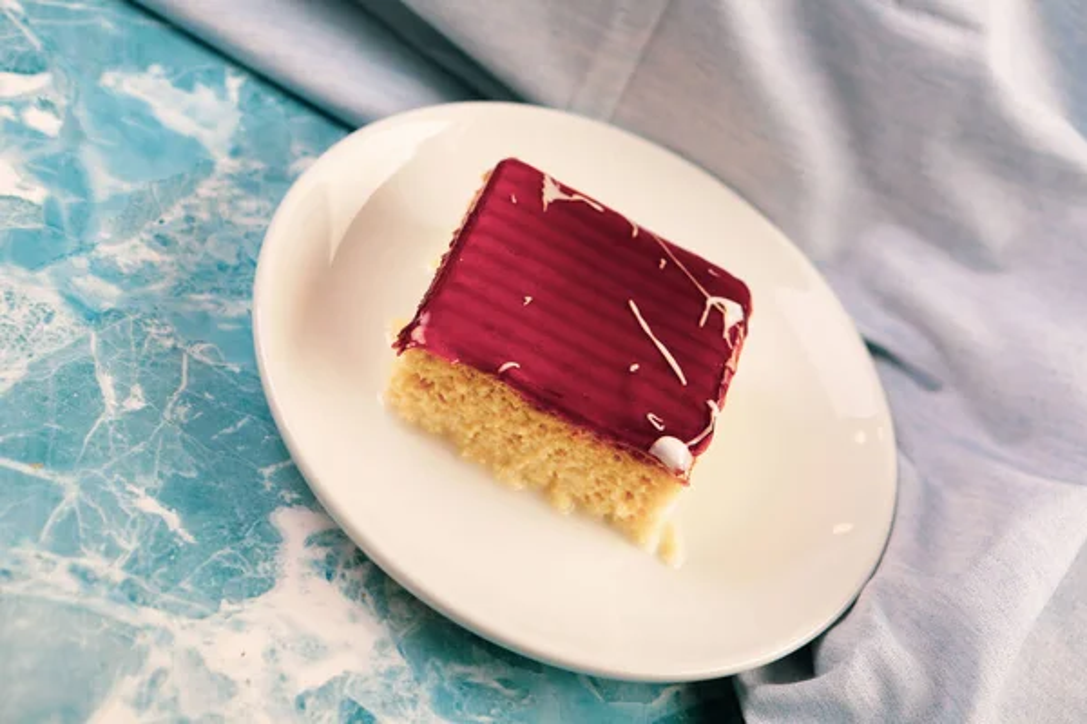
[request] Width of the cake slice please.
[reply] About 2.8 in, judging by the image.
[request] From where this photo was taken, how far away is the cake slice?
[reply] The cake slice sits about 15.4 in away.
[request] Let's figure out how wide the white ceramic plate is.
[reply] 6.9 in, roughly.
[request] Please determine how far apart the cake slice at column 571, row 352 and the white ceramic plate at column 509, row 543 are.
[reply] It comes to 1.9 in.
[request] Checking: how far is the white ceramic plate from my camera right now?
[reply] Close to 15.0 in.
